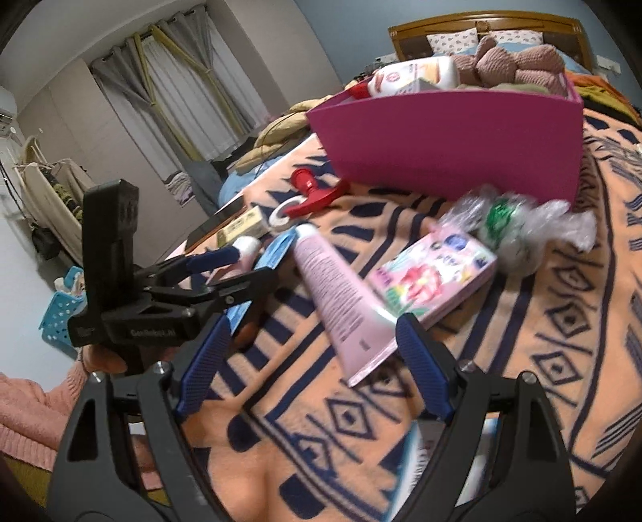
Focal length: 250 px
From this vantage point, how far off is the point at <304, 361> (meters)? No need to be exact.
Depth: 0.16 m.
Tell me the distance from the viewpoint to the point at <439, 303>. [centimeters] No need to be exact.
Close to 12 cm.
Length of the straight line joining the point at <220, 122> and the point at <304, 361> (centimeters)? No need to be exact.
The distance is about 263 cm.
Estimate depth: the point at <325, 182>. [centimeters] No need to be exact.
I'd estimate 34 cm.
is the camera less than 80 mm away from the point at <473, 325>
no
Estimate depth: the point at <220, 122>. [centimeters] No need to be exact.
Maybe 219 cm.
